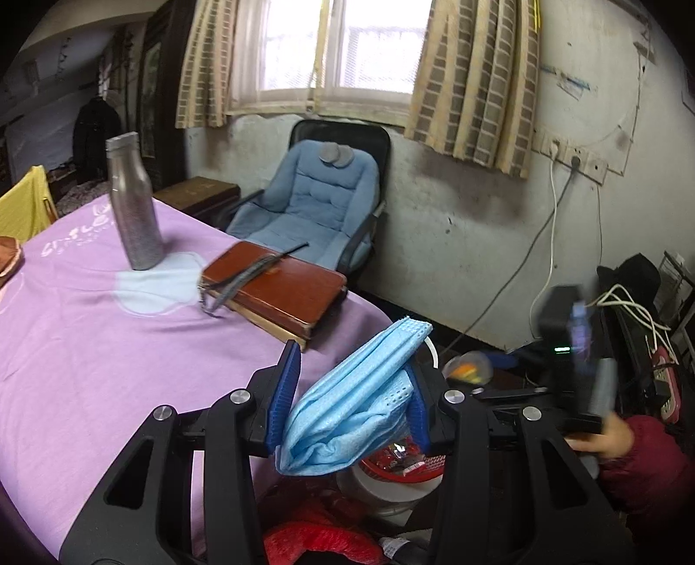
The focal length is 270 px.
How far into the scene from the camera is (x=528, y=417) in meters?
0.060

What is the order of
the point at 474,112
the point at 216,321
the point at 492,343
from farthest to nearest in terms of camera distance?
1. the point at 492,343
2. the point at 474,112
3. the point at 216,321

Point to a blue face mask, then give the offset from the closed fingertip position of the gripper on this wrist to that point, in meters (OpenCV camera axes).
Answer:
(352, 413), offset (0.002, 0.013, -0.044)

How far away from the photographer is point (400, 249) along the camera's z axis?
1119 mm

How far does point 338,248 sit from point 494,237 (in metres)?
0.585

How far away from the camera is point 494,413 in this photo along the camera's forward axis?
0.071 m

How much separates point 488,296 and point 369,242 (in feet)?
1.841

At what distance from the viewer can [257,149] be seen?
1.220 metres

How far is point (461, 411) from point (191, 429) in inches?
3.25

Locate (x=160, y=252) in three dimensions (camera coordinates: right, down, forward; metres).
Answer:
(-0.299, -0.040, 0.349)

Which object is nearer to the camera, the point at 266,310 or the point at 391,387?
the point at 391,387

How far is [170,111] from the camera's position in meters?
1.215

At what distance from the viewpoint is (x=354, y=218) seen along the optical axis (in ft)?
3.107

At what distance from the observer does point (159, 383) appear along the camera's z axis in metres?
0.197

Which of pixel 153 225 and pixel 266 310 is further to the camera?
pixel 153 225

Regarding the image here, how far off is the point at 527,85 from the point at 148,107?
7.057ft

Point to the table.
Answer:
(87,348)

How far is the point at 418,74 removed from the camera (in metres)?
0.627

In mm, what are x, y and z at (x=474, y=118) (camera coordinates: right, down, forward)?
(341, -433, 577)
